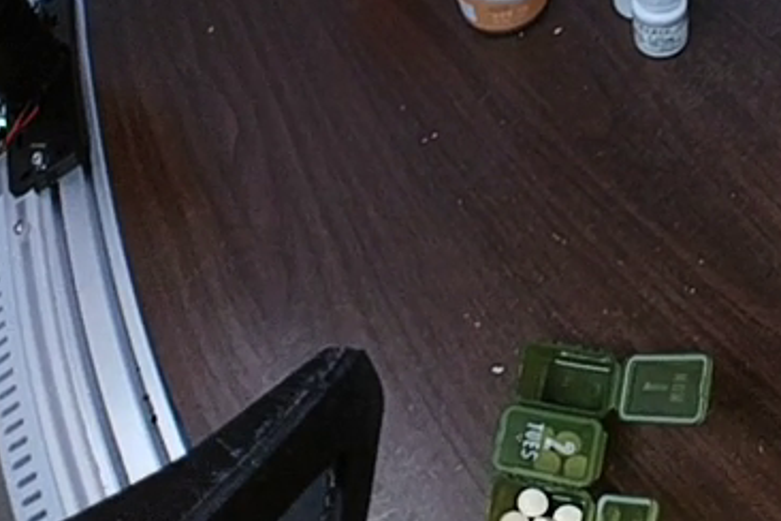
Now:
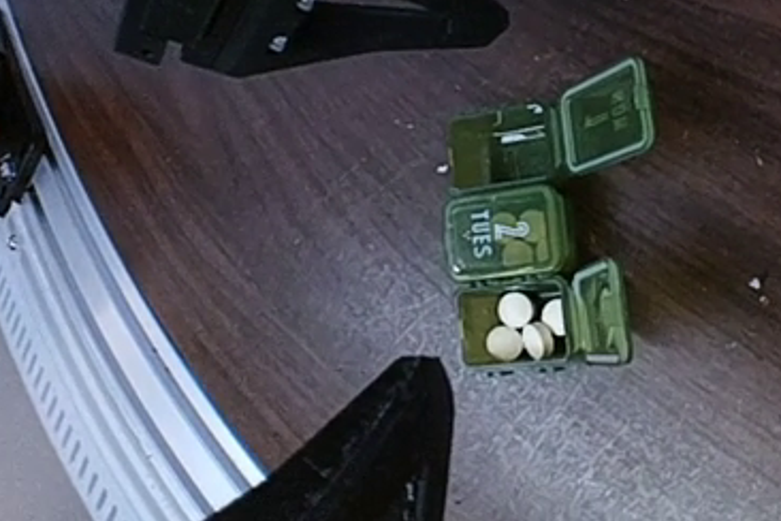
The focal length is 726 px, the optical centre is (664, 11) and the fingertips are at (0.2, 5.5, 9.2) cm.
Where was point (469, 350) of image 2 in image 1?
out of view
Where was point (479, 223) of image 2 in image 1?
[532, 431]
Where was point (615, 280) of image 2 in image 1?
[653, 517]
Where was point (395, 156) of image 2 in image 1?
[456, 343]
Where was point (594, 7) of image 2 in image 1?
[664, 288]
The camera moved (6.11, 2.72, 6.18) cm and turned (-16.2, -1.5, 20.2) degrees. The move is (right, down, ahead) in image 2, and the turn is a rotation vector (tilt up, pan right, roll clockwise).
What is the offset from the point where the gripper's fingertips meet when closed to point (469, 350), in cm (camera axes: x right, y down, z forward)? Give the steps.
Same point in image 1: out of view, so can't triangulate
Estimated depth ≈ 21.0 cm
Right of the camera ≈ -6.3 cm
Down from the camera ≈ 10.9 cm
From the fingertips = (right, down, depth) - fingertips = (-6.3, 10.9, 21.0) - (0.2, 5.5, 9.2) = (-6.5, 5.4, 11.8) cm
Between the fingers? no
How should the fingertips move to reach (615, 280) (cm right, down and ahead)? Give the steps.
Same point in image 1: (653, 517)
Lens distortion: too large to triangulate
Estimated depth ≈ 17.3 cm
Right of the camera ≈ -1.2 cm
Down from the camera ≈ 6.7 cm
From the fingertips = (right, down, depth) - fingertips = (-1.2, 6.7, 17.3) - (0.2, 5.5, 9.2) = (-1.4, 1.2, 8.1) cm
Between the fingers? no
